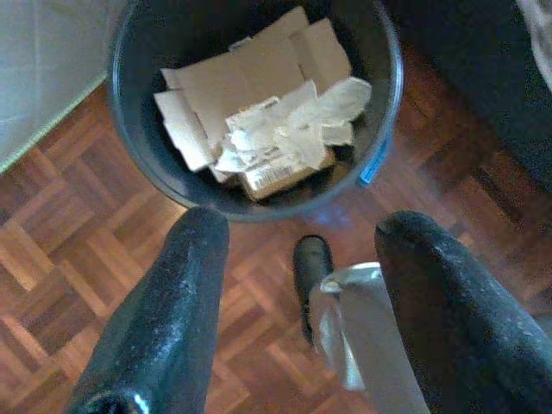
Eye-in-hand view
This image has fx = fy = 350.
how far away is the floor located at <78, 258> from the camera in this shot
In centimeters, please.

64.3 cm

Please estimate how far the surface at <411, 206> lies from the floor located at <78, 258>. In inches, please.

24.3 in

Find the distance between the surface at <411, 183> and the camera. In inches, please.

24.4 in

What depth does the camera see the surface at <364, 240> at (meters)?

0.624 m

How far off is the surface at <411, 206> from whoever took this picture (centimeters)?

61.9 cm

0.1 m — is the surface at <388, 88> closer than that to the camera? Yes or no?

no

